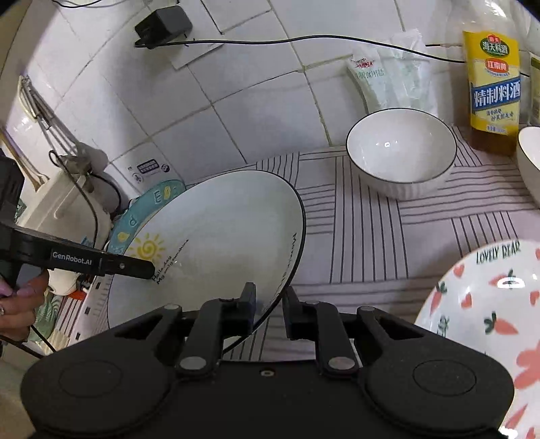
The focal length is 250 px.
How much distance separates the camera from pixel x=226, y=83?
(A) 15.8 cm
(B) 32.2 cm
B
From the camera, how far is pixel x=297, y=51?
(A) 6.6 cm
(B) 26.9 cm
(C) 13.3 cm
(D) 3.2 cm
B
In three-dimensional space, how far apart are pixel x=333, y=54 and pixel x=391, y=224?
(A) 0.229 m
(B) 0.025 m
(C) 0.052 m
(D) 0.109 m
A
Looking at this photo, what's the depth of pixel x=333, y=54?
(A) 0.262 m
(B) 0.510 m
A
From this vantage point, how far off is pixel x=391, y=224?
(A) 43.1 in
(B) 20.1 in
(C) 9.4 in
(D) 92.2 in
C
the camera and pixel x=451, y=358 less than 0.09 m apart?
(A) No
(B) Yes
B
